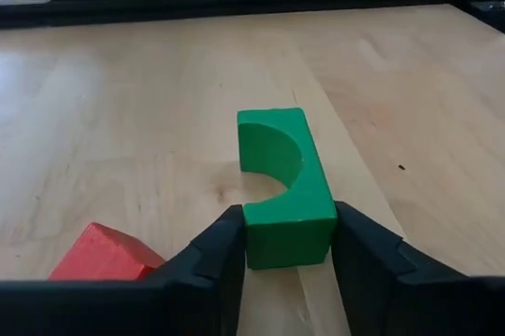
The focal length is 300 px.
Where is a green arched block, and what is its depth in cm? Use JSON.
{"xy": [291, 219], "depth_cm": 9.3}
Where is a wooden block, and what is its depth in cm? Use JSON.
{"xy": [108, 256], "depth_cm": 8.6}
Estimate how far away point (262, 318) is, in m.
0.100
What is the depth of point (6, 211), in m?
0.132
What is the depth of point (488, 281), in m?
0.040
